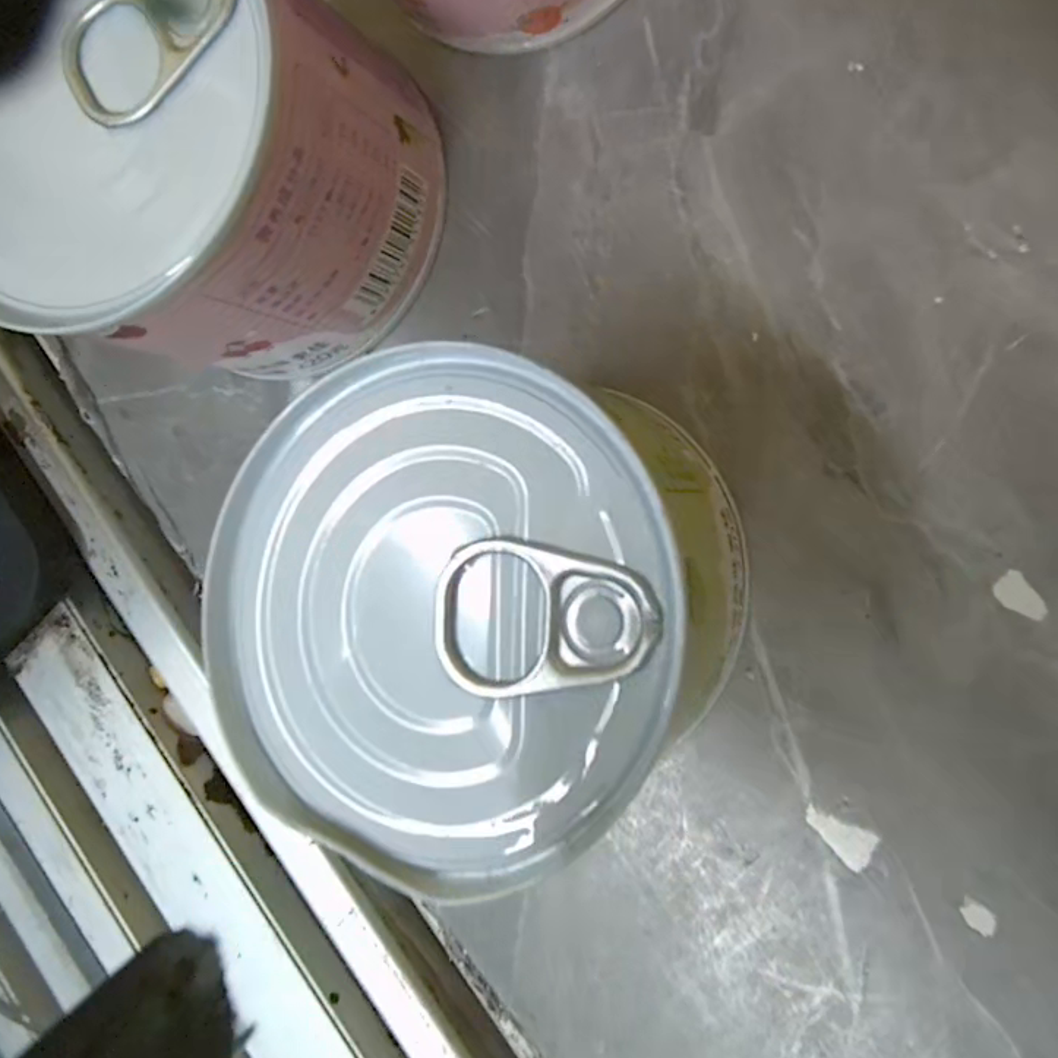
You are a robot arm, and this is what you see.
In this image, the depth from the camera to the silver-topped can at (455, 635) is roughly 14.3 cm.
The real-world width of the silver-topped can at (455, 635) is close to 7.5 cm.
